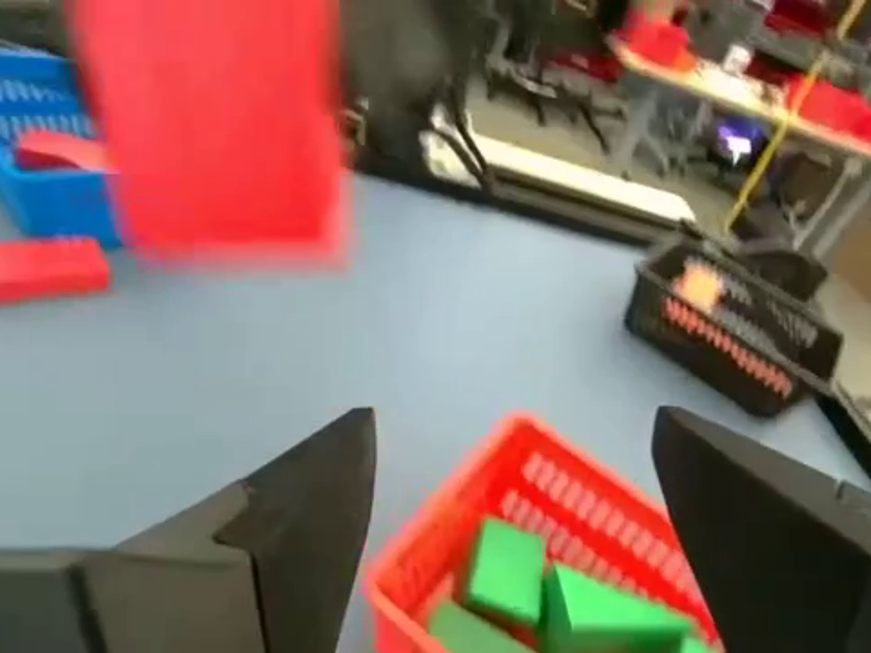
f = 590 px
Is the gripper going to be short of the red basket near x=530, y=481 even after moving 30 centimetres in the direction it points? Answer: no
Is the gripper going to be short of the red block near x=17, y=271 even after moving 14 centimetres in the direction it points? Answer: yes
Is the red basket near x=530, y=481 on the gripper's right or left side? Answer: right
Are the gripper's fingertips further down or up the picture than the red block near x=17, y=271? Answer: down
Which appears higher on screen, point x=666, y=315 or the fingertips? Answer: point x=666, y=315
